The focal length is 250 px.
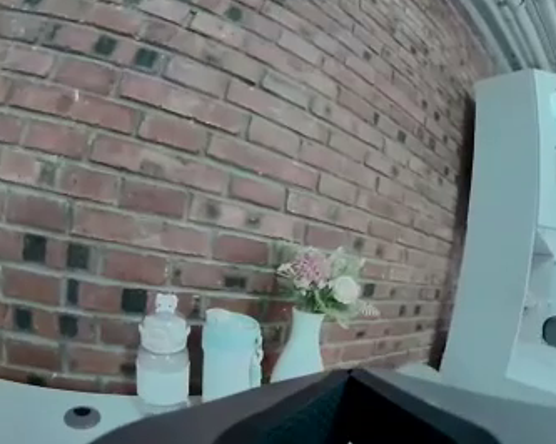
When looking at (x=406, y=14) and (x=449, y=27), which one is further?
(x=449, y=27)

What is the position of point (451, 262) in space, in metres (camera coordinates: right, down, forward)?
(0.655, 0.153, 0.800)

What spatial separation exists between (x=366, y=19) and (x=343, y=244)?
26.21 inches

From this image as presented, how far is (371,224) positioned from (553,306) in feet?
4.358

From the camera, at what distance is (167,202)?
17.00 inches

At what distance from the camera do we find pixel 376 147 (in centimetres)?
62.4

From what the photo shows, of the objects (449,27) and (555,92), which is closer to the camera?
(555,92)

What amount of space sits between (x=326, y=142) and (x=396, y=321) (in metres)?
0.558

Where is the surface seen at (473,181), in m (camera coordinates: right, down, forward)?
(0.709, -0.167, 0.746)

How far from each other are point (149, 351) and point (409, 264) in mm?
694

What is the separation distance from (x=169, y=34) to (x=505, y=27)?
1676 millimetres

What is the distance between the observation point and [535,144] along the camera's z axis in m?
0.545

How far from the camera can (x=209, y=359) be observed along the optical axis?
0.346 metres

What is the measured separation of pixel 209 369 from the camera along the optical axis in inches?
13.60

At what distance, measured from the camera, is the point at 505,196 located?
623mm

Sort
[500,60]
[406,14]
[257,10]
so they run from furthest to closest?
1. [500,60]
2. [406,14]
3. [257,10]

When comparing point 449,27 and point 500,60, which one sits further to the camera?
point 500,60

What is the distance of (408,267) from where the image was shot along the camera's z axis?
2.251 feet

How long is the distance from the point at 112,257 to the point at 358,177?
53.8 cm

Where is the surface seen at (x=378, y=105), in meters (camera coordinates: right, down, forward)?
(0.262, -0.327, 0.625)

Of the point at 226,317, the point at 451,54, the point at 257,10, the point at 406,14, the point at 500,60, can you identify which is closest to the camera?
the point at 226,317

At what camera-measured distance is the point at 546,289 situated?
77.4 centimetres

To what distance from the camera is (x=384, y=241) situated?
641 millimetres
